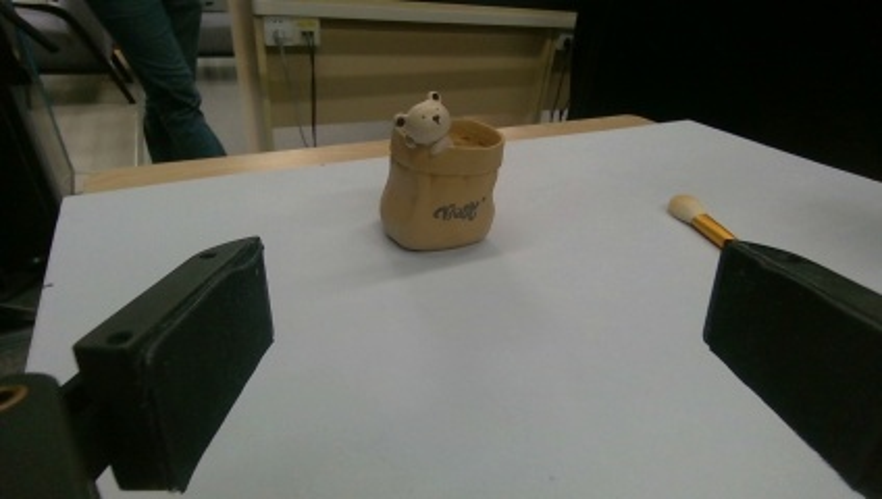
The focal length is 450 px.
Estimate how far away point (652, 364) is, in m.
0.246
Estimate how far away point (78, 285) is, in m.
0.262
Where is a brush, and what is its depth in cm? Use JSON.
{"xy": [697, 219], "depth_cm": 38.8}
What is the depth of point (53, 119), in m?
1.537
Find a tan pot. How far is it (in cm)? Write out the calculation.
Pixel: (442, 192)
Edge pixels: (390, 166), (495, 182)
Apparent size = √((495 - 390)² + (182 - 166)²) = 106 px
Actual size ≈ 7.2 cm
Distance from the camera = focal length × actual size / apparent size = 450 × 7.2 / 106 = 30.6 cm
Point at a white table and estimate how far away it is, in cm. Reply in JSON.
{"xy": [469, 344], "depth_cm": 24.8}
